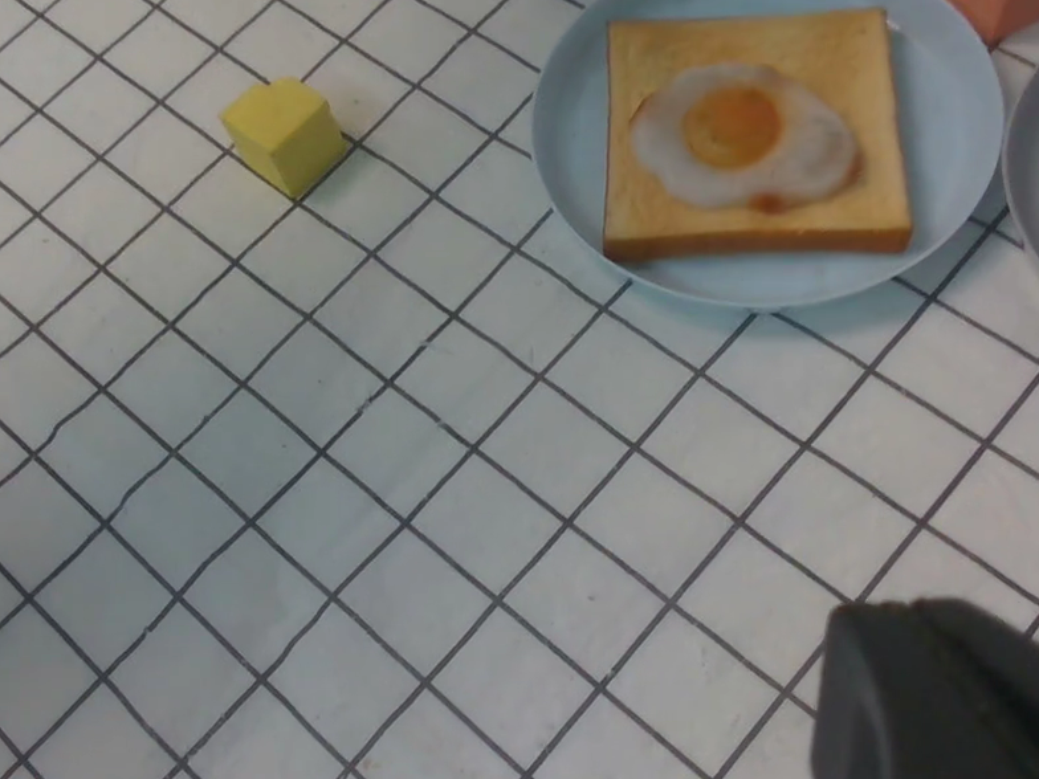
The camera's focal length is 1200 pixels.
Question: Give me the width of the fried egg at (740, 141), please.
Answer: The breadth of the fried egg at (740, 141) is about 8.8 cm.

